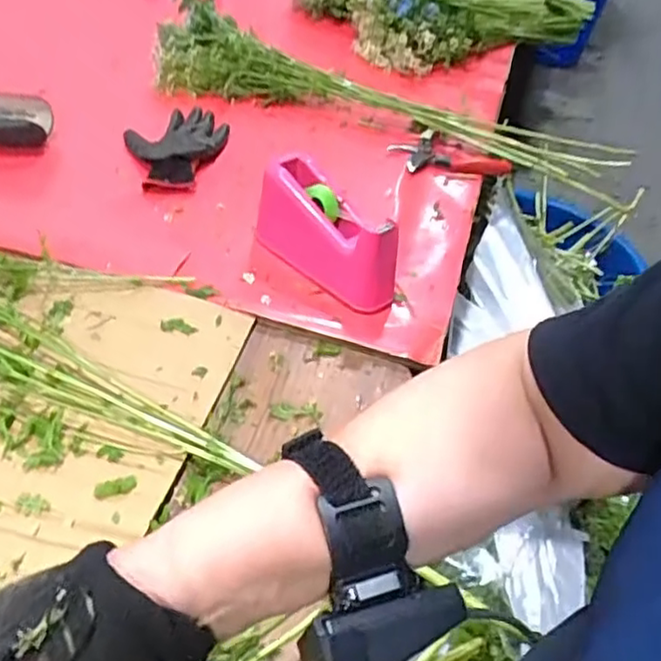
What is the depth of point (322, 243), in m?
0.75
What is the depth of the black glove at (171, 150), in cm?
94.9
